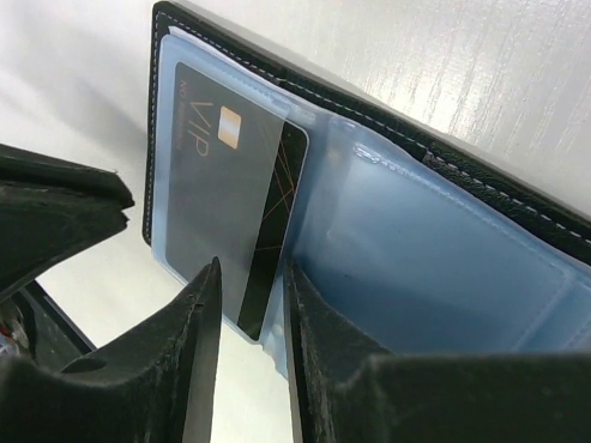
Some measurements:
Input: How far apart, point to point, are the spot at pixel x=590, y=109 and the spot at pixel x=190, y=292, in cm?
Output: 9.4 cm
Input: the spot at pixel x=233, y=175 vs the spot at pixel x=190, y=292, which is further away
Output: the spot at pixel x=233, y=175
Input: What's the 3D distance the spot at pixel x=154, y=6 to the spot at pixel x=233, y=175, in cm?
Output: 6.2 cm
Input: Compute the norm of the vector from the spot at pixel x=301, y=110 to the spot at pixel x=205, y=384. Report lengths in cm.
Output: 7.2 cm
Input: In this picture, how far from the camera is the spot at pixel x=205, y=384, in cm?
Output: 11.1 cm
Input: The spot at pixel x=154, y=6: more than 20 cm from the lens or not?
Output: no
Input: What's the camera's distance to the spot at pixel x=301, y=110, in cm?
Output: 12.2 cm
